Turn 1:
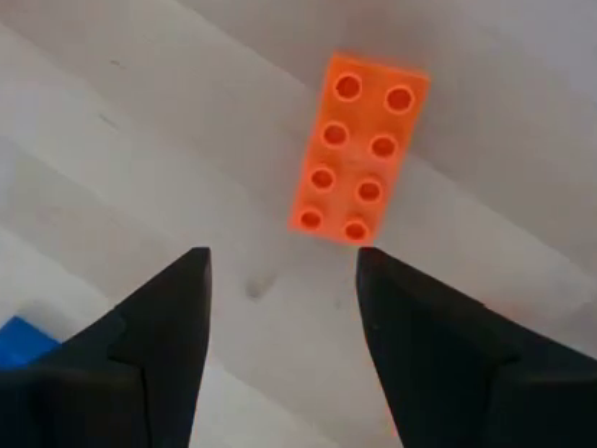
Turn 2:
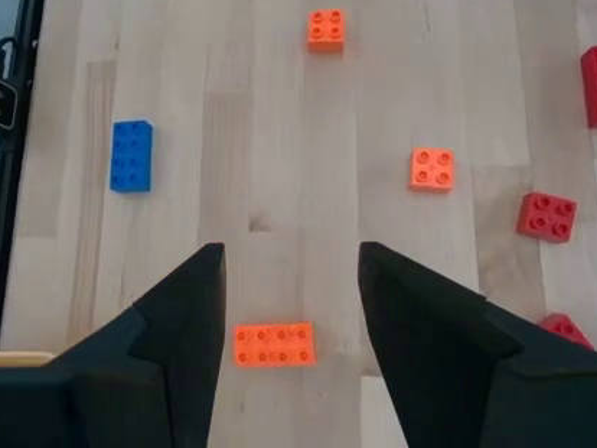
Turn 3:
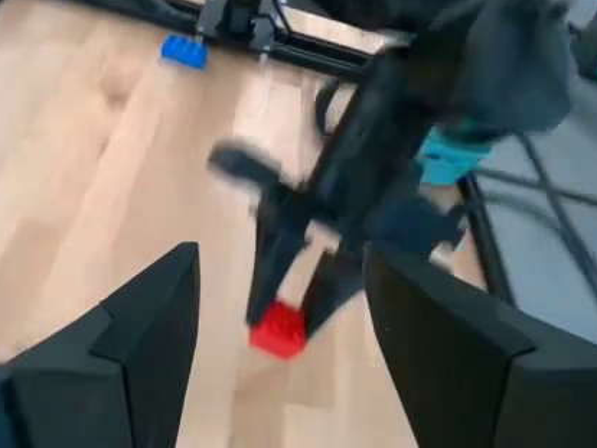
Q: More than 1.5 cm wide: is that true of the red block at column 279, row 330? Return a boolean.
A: true
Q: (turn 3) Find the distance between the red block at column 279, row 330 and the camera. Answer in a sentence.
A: From the look of it, the red block at column 279, row 330 is 30.3 cm from the camera.
